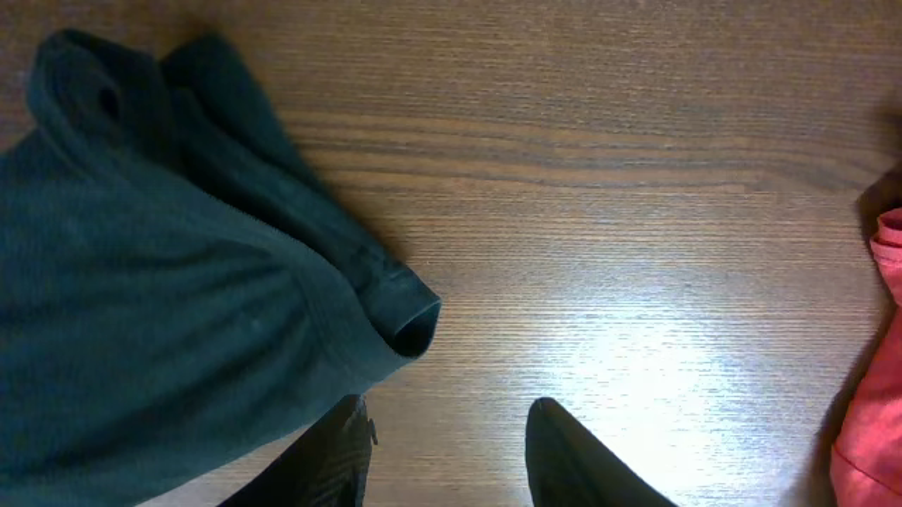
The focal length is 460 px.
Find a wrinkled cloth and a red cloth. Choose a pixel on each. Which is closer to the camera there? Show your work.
Wrinkled cloth: at (212, 307), depth ≈ 22.8 cm
Red cloth: at (866, 464), depth ≈ 26.6 cm
Compare the depths: 22.8 < 26.6
Closer: wrinkled cloth
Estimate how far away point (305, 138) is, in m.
0.227
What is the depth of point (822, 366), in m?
0.272
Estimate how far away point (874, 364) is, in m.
0.270
